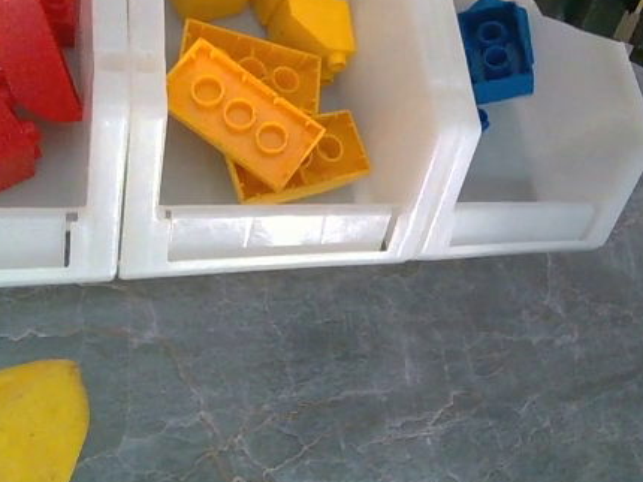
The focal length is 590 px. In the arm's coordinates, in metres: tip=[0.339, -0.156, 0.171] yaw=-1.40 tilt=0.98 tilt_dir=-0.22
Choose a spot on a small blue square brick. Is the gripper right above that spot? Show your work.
Small blue square brick: at (494, 26)
Going straight down, the gripper lands at: (171, 415)
Error right in the image ≈ 0.133 m
Error up in the image ≈ 0.191 m
Image right, in the arm's axes = (cos(yaw), sin(yaw)) = (cos(-1.40), sin(-1.40)) = (0.170, -0.985)
Image up, in the arm's axes = (-sin(yaw), cos(yaw)) = (0.985, 0.170)
Move = error right · image right + error up · image up = 0.133 · (0.170, -0.985) + 0.191 · (0.985, 0.170) = (0.211, -0.099) m
Target = tip + move = (0.339, -0.156) + (0.211, -0.099) = (0.550, -0.255) m
Distance to move = √(0.211² + (-0.099)²) = 0.233 m
Lined up (within 0.02 m)? 0.233 ≥ 0.02, so no
